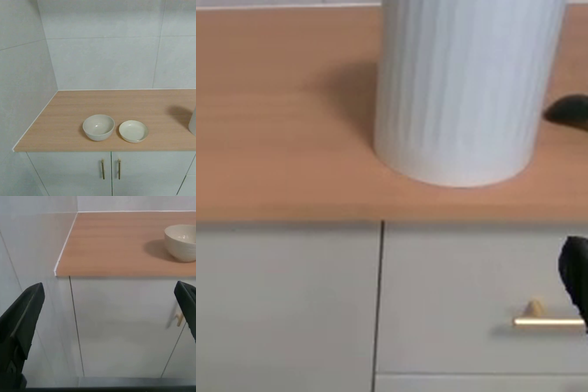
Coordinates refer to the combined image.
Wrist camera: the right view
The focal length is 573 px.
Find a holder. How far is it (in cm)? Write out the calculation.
Location: (471, 56)
Edge pixels: (379, 61), (550, 71)
Apparent size = √((550 - 379)² + (71 - 61)²) = 171 px
Physical size ≈ 13.3 cm
Distance = focal length · physical size / apparent size = 573 · 13.3 / 171 = 44.6 cm
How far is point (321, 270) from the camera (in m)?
0.529
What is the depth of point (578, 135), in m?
0.543
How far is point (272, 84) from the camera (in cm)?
66.7
